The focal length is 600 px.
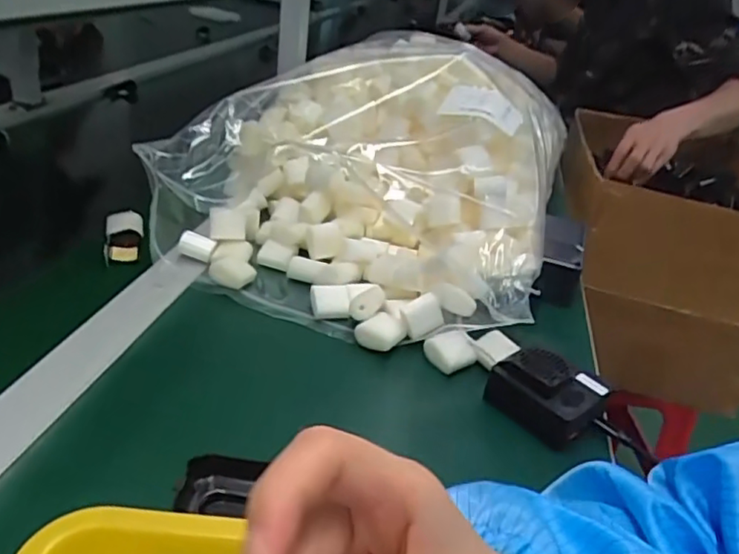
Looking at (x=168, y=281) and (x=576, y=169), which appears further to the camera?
(x=576, y=169)

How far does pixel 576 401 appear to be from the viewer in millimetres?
460

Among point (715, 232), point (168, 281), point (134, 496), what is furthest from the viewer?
point (715, 232)

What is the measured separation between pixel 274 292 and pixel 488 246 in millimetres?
220

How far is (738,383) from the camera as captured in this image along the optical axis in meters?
0.887

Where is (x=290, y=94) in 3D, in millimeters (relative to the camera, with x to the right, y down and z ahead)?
(-98, -227, 742)

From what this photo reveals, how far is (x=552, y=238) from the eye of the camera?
693 mm

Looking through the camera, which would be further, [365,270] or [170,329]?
[365,270]

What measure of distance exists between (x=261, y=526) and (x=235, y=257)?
0.485m

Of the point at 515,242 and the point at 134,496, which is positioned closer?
the point at 134,496

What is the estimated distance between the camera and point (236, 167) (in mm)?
767

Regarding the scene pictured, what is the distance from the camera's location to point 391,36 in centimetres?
87.7

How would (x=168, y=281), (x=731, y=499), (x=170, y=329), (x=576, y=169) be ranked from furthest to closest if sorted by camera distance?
(x=576, y=169) > (x=168, y=281) > (x=170, y=329) > (x=731, y=499)

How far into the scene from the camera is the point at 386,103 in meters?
0.722

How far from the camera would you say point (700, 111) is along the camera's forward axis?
105.4 cm

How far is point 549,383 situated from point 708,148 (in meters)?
0.889

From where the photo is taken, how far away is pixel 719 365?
869 millimetres

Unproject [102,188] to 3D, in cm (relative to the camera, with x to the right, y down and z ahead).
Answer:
(-64.2, -21.4, 142.9)

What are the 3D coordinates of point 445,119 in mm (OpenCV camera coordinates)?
(82, -170, 644)

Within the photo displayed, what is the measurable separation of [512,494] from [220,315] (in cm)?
36.8

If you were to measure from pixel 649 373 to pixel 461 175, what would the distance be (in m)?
0.496

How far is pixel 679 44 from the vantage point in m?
1.218

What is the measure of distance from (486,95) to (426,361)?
332mm
